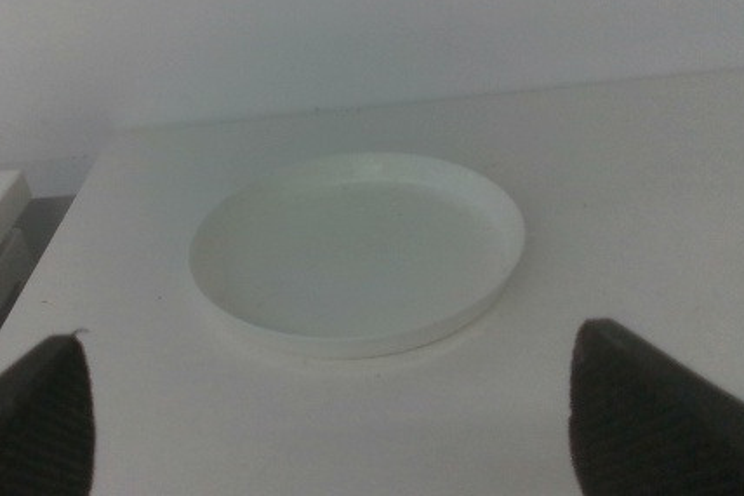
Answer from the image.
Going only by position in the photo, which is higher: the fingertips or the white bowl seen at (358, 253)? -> the white bowl seen at (358, 253)
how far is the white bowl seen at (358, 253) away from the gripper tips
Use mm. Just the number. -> 330
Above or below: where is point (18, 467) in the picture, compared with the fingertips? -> below
